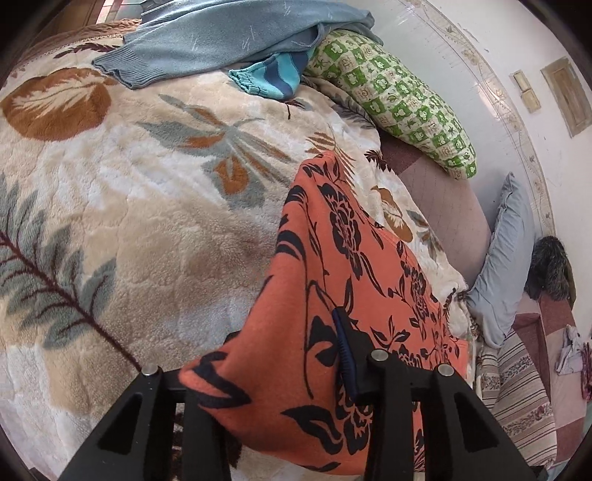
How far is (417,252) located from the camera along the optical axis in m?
0.421

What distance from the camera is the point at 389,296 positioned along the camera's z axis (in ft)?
0.681

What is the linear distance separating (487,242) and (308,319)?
2.652ft

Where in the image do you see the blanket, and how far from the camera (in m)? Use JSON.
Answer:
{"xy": [111, 222], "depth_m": 0.089}

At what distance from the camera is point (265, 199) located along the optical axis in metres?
0.184

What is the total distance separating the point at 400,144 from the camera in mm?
495

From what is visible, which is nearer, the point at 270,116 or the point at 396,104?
the point at 270,116

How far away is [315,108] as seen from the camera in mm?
345

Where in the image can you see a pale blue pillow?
[507, 266]

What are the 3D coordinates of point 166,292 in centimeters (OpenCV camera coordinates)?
(-6.4, 1.9, 9.9)

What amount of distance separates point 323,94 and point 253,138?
305mm

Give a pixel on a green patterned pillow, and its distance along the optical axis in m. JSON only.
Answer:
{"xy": [400, 104], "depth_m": 0.367}

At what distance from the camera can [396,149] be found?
0.506m

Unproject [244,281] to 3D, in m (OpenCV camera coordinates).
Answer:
(-0.031, 0.016, 0.136)

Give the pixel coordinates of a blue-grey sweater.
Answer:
(222,37)

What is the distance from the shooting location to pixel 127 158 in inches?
4.14

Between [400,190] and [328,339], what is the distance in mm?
489

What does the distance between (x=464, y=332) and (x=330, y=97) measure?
695 millimetres

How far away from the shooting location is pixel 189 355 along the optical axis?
97 millimetres

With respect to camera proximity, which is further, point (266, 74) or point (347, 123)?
point (347, 123)

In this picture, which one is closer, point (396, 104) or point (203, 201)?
point (203, 201)
